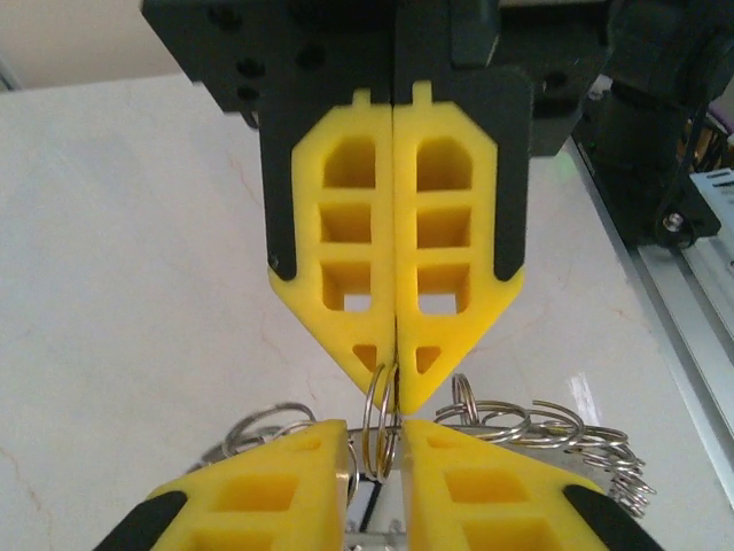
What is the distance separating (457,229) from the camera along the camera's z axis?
92 mm

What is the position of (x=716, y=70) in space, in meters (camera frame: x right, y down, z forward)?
(0.218, -0.127, 0.279)

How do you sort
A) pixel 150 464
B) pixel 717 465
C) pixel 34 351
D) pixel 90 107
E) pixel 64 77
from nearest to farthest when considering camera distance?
1. pixel 717 465
2. pixel 150 464
3. pixel 34 351
4. pixel 90 107
5. pixel 64 77

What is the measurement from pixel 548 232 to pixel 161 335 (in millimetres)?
308

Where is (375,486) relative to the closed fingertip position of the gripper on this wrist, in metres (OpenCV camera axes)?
(0.003, 0.085, 0.161)

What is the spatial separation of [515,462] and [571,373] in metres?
0.240

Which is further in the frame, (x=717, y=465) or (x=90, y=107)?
(x=90, y=107)

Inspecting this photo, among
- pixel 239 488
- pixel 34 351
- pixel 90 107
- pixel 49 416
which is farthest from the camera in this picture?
pixel 90 107

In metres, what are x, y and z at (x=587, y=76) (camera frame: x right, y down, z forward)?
(0.053, -0.048, 0.108)

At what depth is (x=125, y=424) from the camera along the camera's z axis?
29.4cm

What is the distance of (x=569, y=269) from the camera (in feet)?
1.095

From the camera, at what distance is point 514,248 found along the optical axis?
0.086 metres

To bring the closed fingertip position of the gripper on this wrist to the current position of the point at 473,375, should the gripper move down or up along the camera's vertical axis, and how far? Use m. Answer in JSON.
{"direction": "down", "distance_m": 0.030}

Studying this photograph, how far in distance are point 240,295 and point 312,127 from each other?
281 mm

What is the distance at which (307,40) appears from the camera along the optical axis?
90mm

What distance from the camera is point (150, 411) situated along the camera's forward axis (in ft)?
0.977

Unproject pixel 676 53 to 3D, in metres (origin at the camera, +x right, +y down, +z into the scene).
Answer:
(0.195, -0.140, 0.283)

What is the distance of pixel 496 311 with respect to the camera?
0.287 feet

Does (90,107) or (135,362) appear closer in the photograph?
(135,362)

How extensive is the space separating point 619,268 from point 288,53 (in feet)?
1.029

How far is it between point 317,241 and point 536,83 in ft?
0.229

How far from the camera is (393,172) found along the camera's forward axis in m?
0.086

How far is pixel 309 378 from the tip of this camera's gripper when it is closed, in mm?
215

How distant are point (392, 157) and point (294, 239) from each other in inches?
0.97

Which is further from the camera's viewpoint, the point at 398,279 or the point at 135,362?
the point at 135,362

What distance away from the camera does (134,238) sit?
15.77 inches

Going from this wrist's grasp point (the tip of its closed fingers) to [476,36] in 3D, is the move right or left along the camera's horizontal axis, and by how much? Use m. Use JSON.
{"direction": "right", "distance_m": 0.018}
